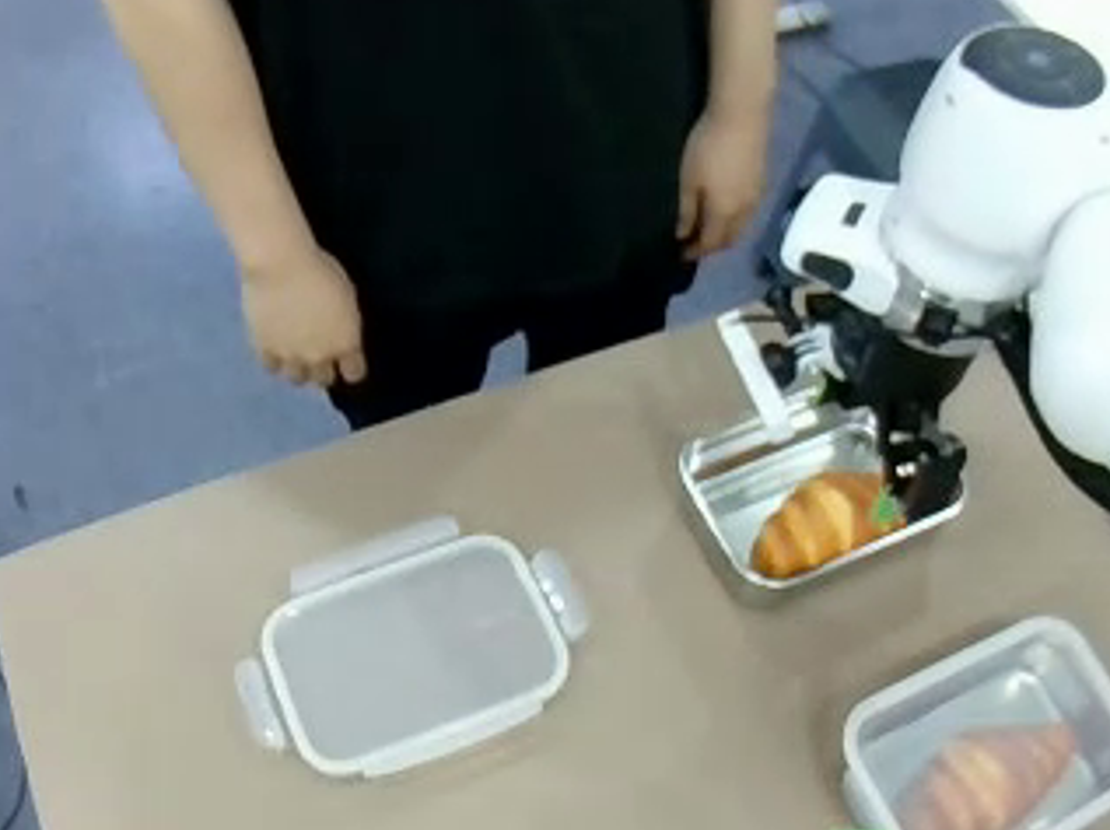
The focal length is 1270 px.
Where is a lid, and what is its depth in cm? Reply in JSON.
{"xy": [400, 663], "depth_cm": 83.2}
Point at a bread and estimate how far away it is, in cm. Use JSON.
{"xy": [845, 509], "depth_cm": 82.4}
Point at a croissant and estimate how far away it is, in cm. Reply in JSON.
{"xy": [985, 786], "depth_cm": 77.3}
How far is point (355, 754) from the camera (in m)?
0.802
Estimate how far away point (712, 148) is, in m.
0.911
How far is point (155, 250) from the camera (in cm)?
219.5
